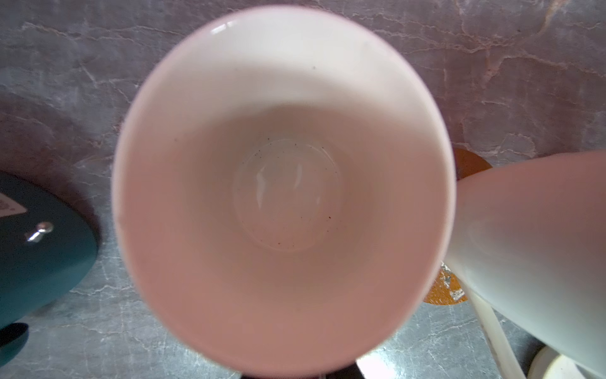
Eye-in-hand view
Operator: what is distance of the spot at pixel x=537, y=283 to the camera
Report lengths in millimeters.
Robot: Depth: 74 mm.
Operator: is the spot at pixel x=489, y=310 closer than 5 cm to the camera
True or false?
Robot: False.
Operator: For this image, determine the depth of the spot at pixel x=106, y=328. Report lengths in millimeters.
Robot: Approximately 148 mm.
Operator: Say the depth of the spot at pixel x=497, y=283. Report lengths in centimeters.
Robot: 9.1 cm, roughly.
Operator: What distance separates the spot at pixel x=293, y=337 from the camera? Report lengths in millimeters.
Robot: Depth: 64 mm.
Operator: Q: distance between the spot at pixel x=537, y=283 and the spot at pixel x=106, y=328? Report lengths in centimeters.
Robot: Close to 23.8 cm.
